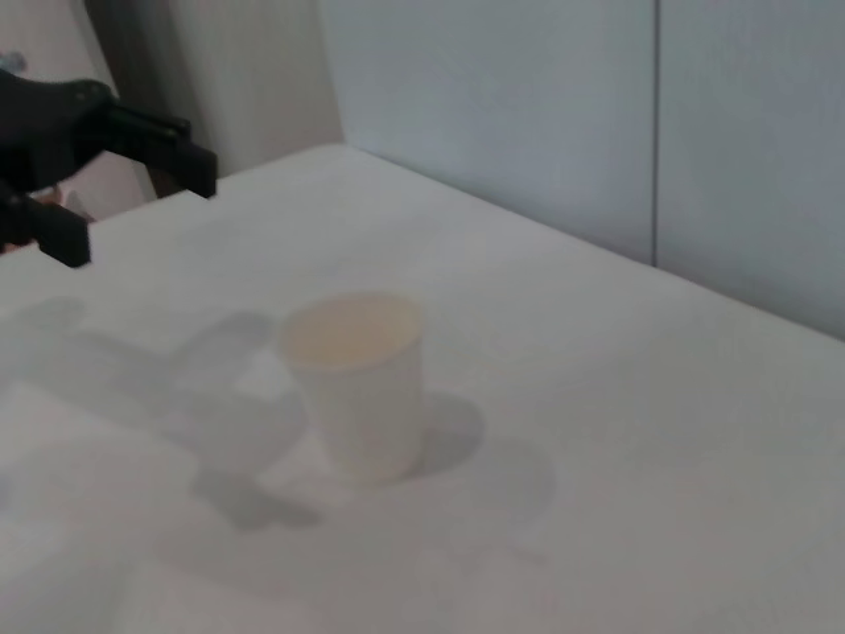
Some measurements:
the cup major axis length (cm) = 9.4
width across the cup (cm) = 6.0
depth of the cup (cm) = 36.5
